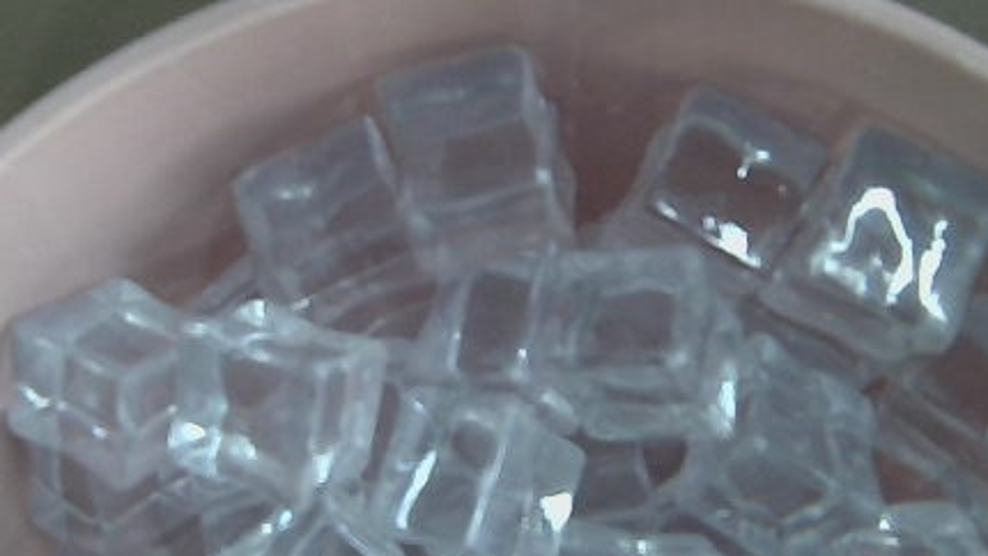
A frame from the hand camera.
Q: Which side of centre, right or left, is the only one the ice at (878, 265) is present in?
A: right
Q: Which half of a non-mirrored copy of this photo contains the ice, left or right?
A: right
